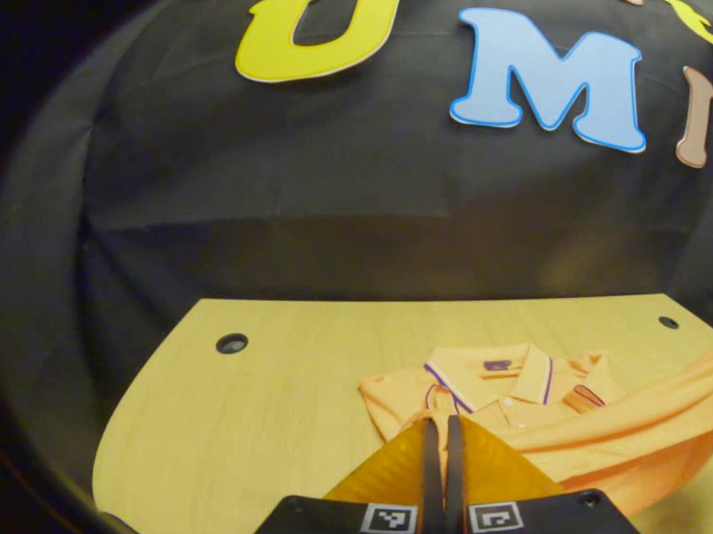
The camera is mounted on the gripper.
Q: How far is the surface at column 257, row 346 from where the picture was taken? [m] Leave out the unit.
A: 0.471
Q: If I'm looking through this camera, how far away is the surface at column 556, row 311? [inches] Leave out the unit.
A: 19.7
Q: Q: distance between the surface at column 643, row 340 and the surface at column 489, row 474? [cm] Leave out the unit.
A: 56.2
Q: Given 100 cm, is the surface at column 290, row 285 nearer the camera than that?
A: yes
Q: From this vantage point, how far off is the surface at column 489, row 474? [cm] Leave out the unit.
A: 7.7
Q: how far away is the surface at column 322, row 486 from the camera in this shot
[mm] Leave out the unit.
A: 235
